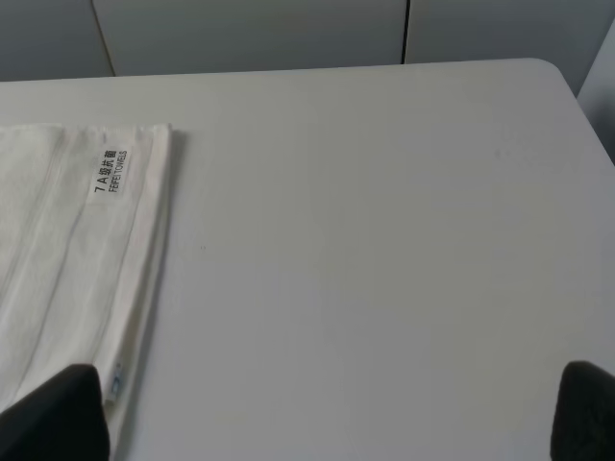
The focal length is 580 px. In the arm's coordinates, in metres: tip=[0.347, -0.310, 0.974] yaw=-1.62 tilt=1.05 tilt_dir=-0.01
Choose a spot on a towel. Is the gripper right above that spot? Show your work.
Towel: at (67, 240)
Spot straight below the gripper: below the picture
Gap right in the picture ≈ -0.217 m
Gap up in the picture ≈ 0.244 m
Picture right, in the arm's axes = (cos(yaw), sin(yaw)) = (cos(-1.62), sin(-1.62)) = (-0.049, -0.999)
Picture up, in the arm's axes = (-sin(yaw), cos(yaw)) = (0.999, -0.049)
Move = gap right · picture right + gap up · picture up = -0.217 · (-0.049, -0.999) + 0.244 · (0.999, -0.049) = (0.254, 0.205) m
Target = tip + move = (0.347, -0.310) + (0.254, 0.205) = (0.601, -0.105) m
Length of the move = √(0.254² + 0.205²) = 0.326 m
Lined up (within 0.02 m)? 0.326 ≥ 0.02, so no
